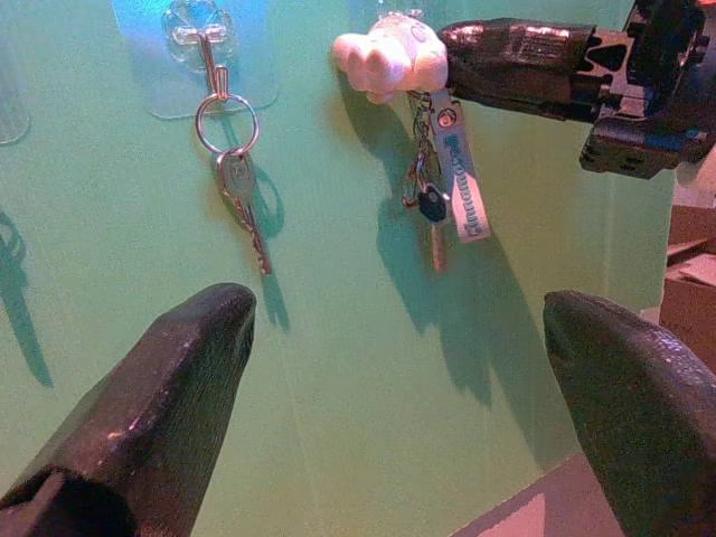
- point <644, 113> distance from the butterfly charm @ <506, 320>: not in the image
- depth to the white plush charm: 6.5 inches
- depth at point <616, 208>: 12.2 inches
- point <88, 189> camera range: 6.4 inches
